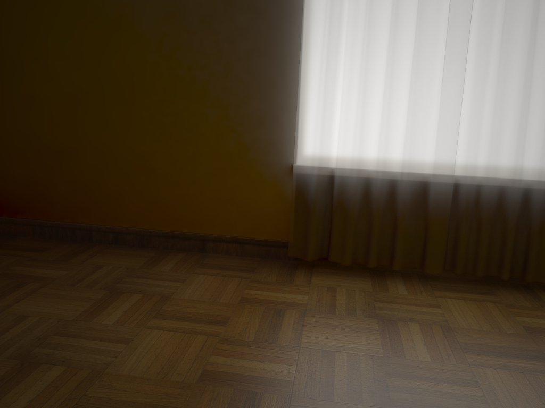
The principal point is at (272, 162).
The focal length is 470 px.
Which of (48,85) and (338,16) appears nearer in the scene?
(338,16)

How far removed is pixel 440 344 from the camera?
60.8 inches

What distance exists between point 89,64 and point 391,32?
1462mm

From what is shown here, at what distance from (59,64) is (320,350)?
1863 mm

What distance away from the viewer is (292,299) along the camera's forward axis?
1852 mm

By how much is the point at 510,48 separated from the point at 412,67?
41cm

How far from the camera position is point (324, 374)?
1345 mm

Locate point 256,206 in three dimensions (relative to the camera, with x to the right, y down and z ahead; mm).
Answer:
(-80, 219, 2302)

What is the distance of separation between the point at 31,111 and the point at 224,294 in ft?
4.65

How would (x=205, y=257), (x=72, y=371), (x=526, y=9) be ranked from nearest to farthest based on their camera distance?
(x=72, y=371), (x=526, y=9), (x=205, y=257)

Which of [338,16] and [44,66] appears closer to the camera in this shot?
[338,16]

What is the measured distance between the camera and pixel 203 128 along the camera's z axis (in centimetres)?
230

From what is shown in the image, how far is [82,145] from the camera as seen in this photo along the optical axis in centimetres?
240

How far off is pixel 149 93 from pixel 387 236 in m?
1.33

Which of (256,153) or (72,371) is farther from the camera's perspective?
(256,153)

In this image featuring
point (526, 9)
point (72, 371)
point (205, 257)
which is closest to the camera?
point (72, 371)

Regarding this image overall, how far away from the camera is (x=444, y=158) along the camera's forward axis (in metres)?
2.04

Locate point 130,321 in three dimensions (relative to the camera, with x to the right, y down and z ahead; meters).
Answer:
(-0.49, 0.55, 1.61)

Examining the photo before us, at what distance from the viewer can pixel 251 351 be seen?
1452 mm

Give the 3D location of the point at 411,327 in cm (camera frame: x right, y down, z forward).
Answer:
(49, 59, 166)

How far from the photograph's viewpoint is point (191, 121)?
2.30 m

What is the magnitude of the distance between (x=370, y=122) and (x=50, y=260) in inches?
62.6

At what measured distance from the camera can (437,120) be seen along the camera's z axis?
2.06 meters
